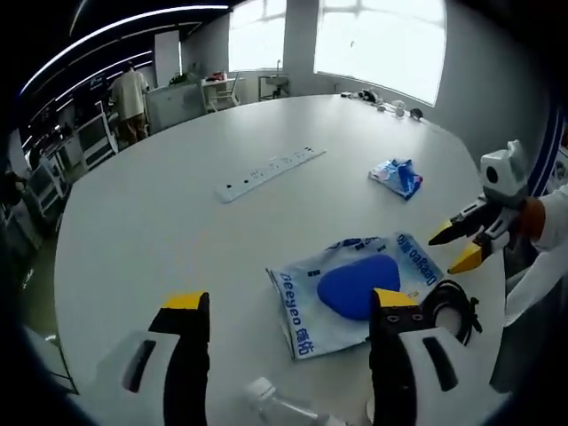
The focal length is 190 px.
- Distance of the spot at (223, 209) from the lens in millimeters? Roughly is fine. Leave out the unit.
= 288
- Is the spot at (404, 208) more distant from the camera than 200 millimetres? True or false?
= True.
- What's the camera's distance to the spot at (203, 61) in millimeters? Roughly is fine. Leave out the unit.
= 3539
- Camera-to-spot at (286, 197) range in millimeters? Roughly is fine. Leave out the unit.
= 315
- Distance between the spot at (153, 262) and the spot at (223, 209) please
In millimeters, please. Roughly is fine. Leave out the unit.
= 141
